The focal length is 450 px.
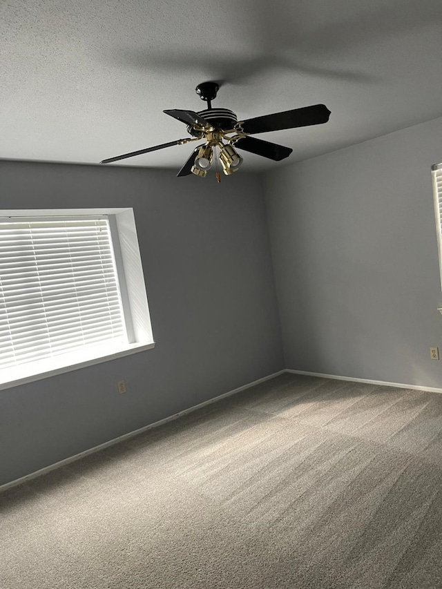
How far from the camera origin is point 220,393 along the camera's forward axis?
4.51 m

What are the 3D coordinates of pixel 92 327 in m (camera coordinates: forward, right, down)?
(3.92, -1.13, 0.29)

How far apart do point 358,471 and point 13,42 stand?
2.81 metres

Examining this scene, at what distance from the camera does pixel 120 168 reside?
3.86 metres

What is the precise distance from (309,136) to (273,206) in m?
1.37

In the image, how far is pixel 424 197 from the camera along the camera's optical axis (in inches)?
147

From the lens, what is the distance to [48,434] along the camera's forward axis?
3365 mm

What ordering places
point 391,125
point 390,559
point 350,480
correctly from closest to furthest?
1. point 390,559
2. point 350,480
3. point 391,125

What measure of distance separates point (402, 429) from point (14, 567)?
8.48ft

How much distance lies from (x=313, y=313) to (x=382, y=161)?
1.67m

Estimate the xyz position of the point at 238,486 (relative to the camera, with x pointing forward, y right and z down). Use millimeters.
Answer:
(2740, 108, 1181)

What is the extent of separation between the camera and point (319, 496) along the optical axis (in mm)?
2510

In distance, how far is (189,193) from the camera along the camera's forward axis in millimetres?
4320

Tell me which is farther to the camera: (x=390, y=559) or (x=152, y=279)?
(x=152, y=279)

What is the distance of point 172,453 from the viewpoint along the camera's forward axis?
11.0 ft

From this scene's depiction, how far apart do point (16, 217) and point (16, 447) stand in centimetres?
172

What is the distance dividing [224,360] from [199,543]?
94.8 inches

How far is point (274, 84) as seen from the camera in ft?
7.93

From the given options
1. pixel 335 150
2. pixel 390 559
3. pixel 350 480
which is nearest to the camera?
pixel 390 559

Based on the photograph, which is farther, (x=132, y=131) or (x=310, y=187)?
(x=310, y=187)

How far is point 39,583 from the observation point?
6.94 ft

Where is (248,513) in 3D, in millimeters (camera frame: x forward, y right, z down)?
(2438, 153, 1198)

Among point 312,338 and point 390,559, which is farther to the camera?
point 312,338
